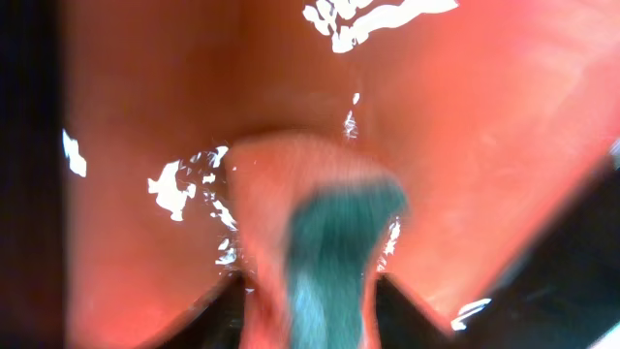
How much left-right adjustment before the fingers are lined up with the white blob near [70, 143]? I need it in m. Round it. Left by 0.07 metres
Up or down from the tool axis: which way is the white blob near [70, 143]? Up
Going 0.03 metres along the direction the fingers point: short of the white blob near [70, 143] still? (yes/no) No
